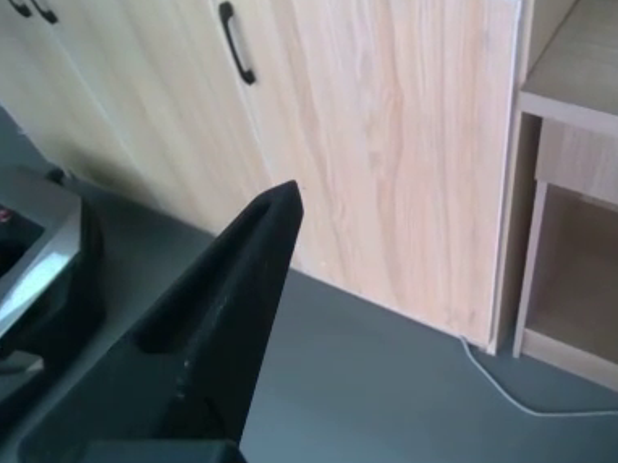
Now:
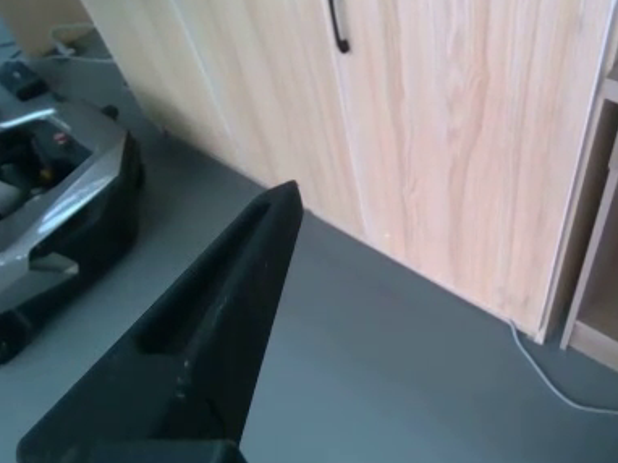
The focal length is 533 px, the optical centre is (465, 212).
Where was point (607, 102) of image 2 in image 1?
[525, 115]
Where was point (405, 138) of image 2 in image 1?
[326, 165]
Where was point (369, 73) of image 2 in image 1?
[279, 103]
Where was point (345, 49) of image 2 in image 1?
[250, 80]
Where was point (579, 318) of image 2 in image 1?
[528, 325]
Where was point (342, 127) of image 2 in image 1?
[259, 159]
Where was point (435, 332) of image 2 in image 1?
[386, 357]
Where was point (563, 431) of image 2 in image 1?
[525, 442]
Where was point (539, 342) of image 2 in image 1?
[491, 353]
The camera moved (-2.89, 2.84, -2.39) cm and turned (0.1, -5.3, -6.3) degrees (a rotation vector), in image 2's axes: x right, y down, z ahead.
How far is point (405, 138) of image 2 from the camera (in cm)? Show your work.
Same point in image 1: (326, 165)
Lens distortion: small
Without the rotation = (326, 165) rotated by (-0.1, 5.3, 6.3) degrees = (383, 155)
Parallax in x = 383 - 405 = -22 px
Pixels from centre = 383 - 465 = -82 px
Depth = (focal length * move right - pixels from centre * move ahead) / parallax = (533 * (-2.89) - (-82) * (-2.39)) / (-22) = (-1540.37 - 195.98) / (-22) = -1736.35 / (-22) = 78.9 cm
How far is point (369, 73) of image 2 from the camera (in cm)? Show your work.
Same point in image 1: (279, 103)
Lens distortion: small
Without the rotation = (279, 103) rotated by (-0.1, 5.3, 6.3) degrees = (345, 90)
Parallax in x = 345 - 369 = -24 px
Pixels from centre = 345 - 465 = -120 px
Depth = (focal length * move right - pixels from centre * move ahead) / parallax = (533 * (-2.89) - (-120) * (-2.39)) / (-24) = (-1540.37 - 286.8) / (-24) = -1827.17 / (-24) = 76.1 cm
